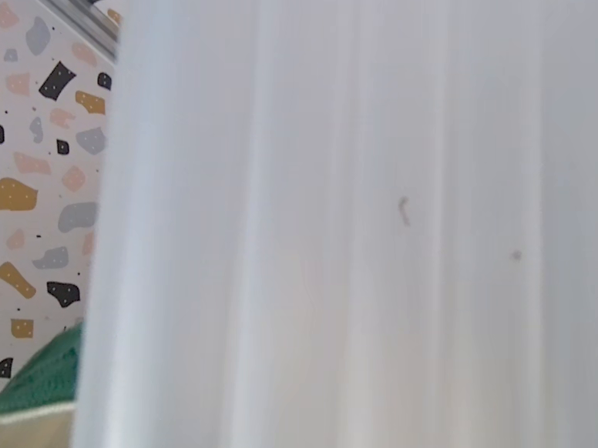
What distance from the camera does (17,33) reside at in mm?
740

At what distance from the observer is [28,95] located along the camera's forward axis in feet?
2.44

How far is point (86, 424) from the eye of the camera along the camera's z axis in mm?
65

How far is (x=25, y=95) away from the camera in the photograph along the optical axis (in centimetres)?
73.9

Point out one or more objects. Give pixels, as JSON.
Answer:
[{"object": "translucent ribbed pencil case", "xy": [371, 243]}]

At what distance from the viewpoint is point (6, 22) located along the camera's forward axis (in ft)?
2.41

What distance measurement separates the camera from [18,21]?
74.4 centimetres
